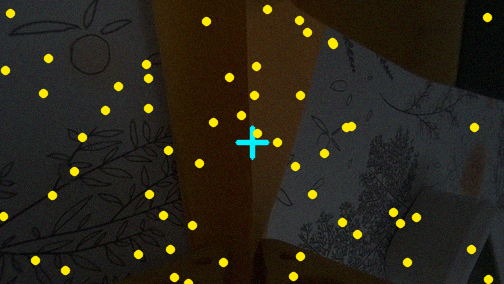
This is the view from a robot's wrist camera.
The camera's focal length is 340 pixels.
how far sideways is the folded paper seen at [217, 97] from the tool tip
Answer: 7 mm left
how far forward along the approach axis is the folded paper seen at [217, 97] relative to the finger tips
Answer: 10 mm
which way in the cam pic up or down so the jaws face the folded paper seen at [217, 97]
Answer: up
